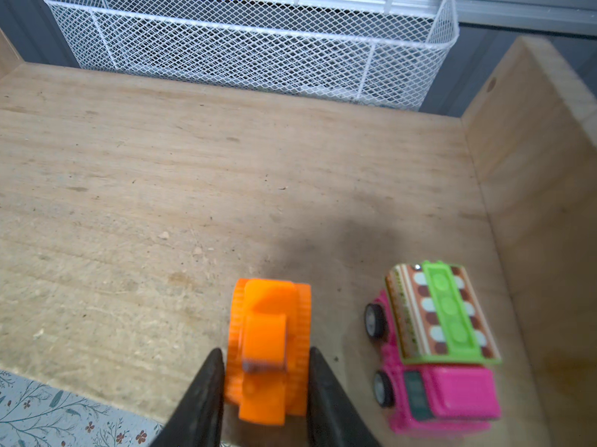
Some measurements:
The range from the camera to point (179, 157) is 15.3 cm.
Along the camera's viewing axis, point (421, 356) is 8.1 cm out.
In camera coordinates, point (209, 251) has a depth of 12.4 cm.
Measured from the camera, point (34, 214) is 12.3 cm away.
